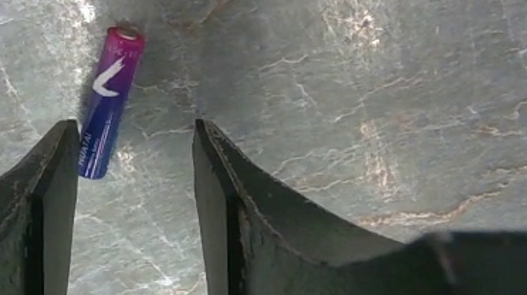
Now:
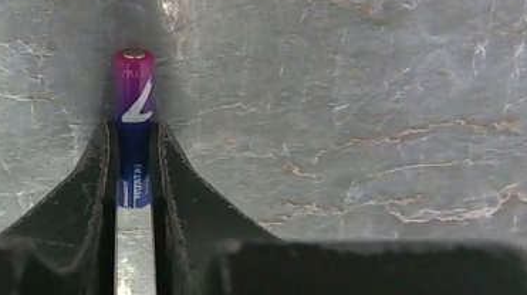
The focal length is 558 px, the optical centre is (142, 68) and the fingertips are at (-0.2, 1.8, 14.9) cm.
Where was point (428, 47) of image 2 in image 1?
out of view
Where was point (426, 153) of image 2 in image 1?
out of view
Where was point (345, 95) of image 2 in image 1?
out of view
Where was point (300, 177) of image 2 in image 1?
[503, 138]
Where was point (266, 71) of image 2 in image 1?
[419, 37]
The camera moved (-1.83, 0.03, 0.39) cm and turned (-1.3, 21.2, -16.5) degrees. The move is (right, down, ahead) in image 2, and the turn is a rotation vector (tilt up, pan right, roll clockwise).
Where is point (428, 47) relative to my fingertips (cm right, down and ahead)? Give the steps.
Same point in image 1: out of view, so can't triangulate
Estimated depth ≈ 15.5 cm
Right of the camera = (x - centre x) * depth / focal length = (428 - 142) * 15.5 / 558 = 7.9 cm
Down from the camera = (y - centre y) * depth / focal length = (47 - 68) * 15.5 / 558 = -0.6 cm
From the fingertips = (right, down, depth) - fingertips = (7.9, -0.6, 15.5) - (-0.2, 1.8, 14.9) = (8.1, -2.4, 0.6) cm
Would the fingertips close on that exact spot? no
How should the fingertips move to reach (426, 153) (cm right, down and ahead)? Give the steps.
Same point in image 1: out of view, so can't triangulate
Estimated depth ≈ 16.7 cm
Right of the camera = (x - centre x) * depth / focal length = (426 - 142) * 16.7 / 558 = 8.5 cm
Down from the camera = (y - centre y) * depth / focal length = (153 - 68) * 16.7 / 558 = 2.5 cm
From the fingertips = (right, down, depth) - fingertips = (8.5, 2.5, 16.7) - (-0.2, 1.8, 14.9) = (8.7, 0.7, 1.8) cm
Would the fingertips close on that exact spot? no
